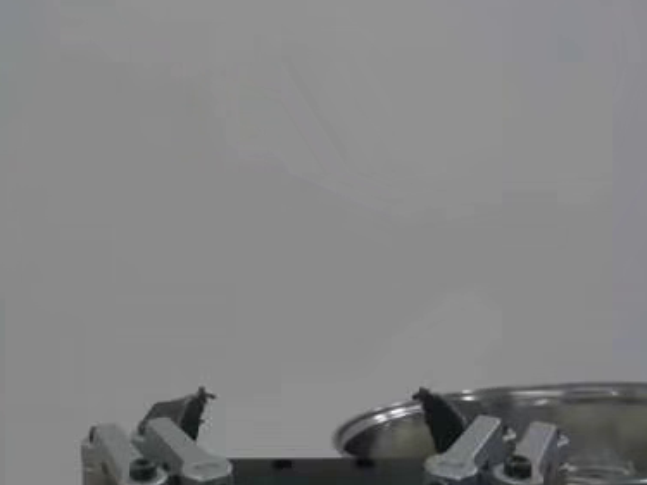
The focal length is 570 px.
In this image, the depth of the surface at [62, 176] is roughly 0.673 m.
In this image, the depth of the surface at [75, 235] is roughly 0.672 m.
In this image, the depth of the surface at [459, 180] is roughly 0.780 m.
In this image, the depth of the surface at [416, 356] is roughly 0.747 m.
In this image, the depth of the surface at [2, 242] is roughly 0.653 m.
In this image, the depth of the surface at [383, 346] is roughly 0.739 m.
